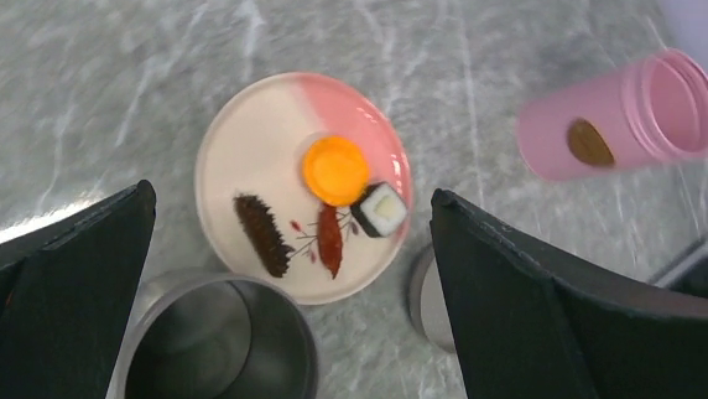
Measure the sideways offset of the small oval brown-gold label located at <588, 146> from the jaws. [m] right 0.281
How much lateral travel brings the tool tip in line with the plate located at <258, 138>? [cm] left 4.4
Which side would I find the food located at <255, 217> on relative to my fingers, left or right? left
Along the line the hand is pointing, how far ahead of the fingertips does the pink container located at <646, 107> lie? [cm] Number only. 21.5
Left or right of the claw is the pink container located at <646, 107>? right
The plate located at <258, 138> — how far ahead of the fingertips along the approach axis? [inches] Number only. 7.8
